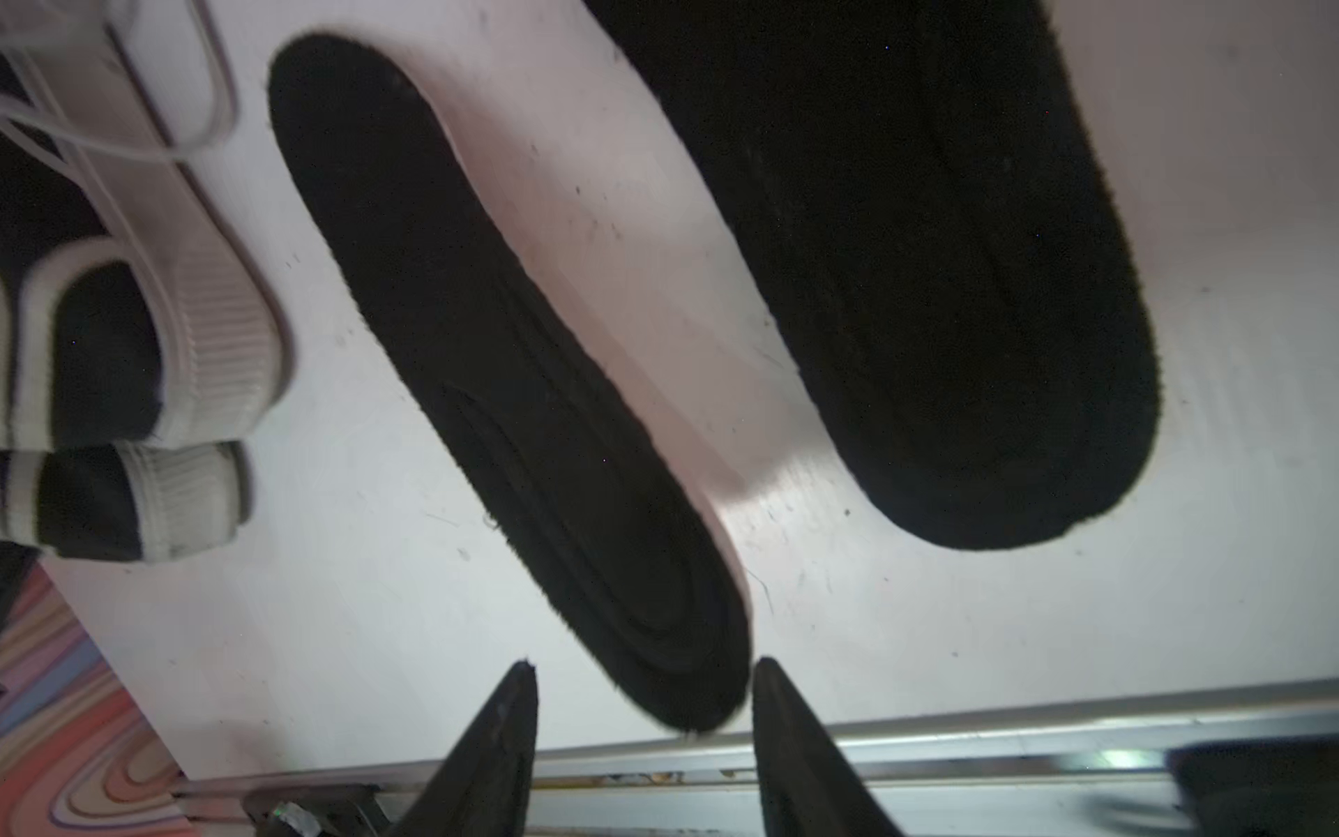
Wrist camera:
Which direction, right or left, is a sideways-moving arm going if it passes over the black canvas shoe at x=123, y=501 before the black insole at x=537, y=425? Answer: right
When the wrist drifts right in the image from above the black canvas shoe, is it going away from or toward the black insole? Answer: toward
